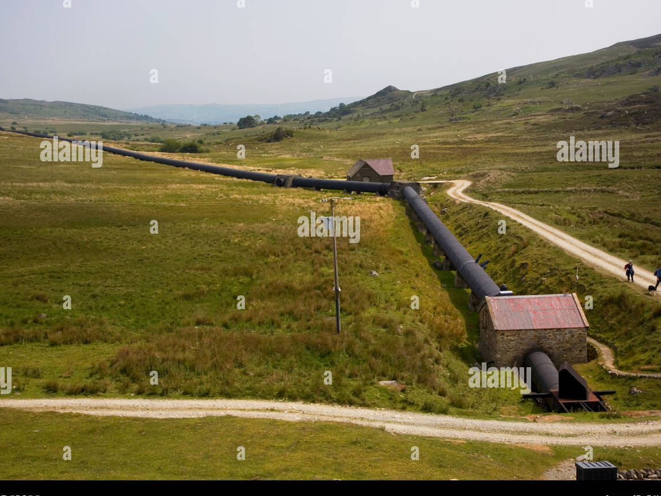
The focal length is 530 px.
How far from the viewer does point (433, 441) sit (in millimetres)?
18506

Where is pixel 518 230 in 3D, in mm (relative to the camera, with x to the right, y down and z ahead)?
(16800, -1545, 47797)

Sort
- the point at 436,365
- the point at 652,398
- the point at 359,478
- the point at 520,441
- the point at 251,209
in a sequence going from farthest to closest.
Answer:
the point at 251,209 > the point at 436,365 > the point at 652,398 > the point at 520,441 > the point at 359,478

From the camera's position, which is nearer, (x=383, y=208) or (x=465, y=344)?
(x=465, y=344)

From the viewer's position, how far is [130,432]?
18.1 meters

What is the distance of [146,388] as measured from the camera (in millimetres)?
22480

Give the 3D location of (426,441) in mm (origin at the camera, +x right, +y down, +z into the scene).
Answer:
(3339, 6720, 18521)

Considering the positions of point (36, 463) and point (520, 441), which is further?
point (520, 441)

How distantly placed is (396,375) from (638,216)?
40209 mm

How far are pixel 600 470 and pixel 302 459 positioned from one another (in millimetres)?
8039

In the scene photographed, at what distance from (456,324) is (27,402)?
23.0 metres

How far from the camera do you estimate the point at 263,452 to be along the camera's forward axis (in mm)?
16539

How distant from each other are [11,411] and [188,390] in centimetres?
653

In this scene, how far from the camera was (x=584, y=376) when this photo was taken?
87.6 ft

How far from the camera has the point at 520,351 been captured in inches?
1083

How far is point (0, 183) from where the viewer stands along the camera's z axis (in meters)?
69.5

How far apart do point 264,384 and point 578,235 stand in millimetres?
33996

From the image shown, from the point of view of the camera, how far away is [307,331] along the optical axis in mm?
29471

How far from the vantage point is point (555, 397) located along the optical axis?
23248 mm

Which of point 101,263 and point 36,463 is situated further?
point 101,263

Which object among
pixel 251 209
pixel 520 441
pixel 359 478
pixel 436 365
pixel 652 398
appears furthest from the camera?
pixel 251 209
